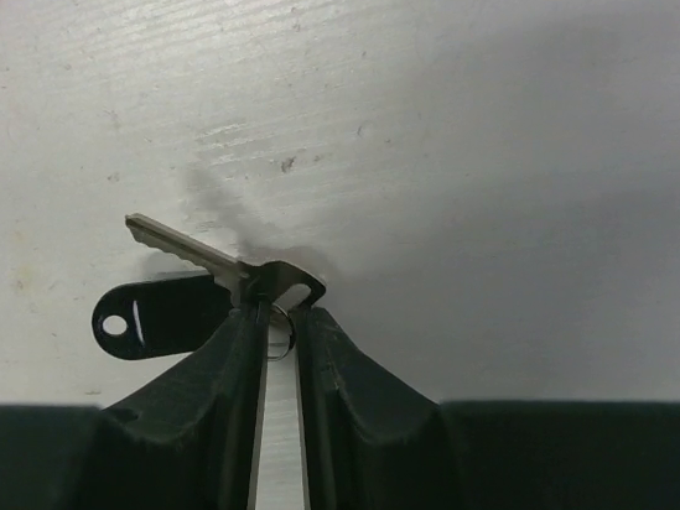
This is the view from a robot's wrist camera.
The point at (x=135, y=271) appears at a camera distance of 15cm.
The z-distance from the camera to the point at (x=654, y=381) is 15cm.
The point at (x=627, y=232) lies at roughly 14cm from the camera.
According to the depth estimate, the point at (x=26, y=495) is 3cm from the camera.
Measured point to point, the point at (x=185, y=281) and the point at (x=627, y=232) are 11cm apart.
